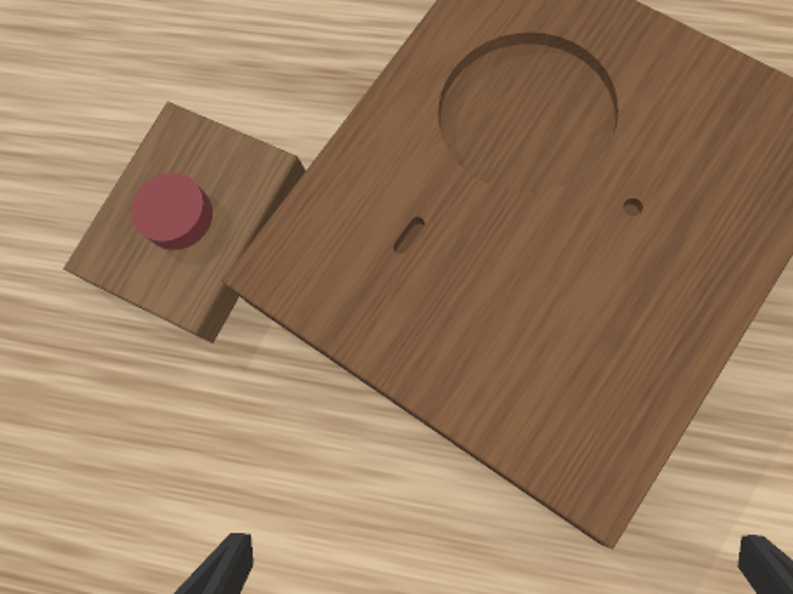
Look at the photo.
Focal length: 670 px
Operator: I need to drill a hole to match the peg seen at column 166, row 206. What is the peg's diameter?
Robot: 2.2 cm
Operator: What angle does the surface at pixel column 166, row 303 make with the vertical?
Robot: 90 degrees
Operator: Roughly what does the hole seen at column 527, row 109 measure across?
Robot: 5.2 cm
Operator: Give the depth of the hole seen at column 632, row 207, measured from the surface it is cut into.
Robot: 0.4 cm
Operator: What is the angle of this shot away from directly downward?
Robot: 19 degrees
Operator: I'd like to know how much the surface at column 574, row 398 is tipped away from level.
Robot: 0 degrees
